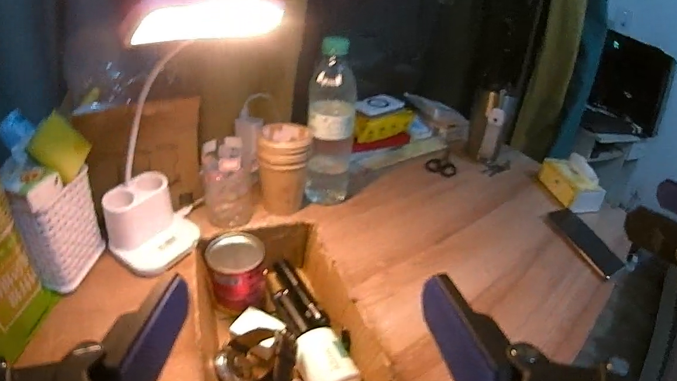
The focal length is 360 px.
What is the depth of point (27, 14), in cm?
33.2
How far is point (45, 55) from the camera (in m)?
0.38
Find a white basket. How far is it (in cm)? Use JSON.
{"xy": [65, 245], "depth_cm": 32.0}
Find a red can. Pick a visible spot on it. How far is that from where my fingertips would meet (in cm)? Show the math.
Where the fingertips would meet: at (299, 278), depth ≈ 13.1 cm
Red can: at (234, 257), depth ≈ 32.6 cm
Forward = object depth − fingertip depth = 32.6 − 13.1 = 19.5 cm
Right of the fingertips ≈ -6.0 cm
Down from the fingertips ≈ 3.4 cm
Distance = √(forward² + right² + down²) = √(19.5² + (-6.0)² + 3.4²) = 20.7 cm
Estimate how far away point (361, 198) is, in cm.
54.6
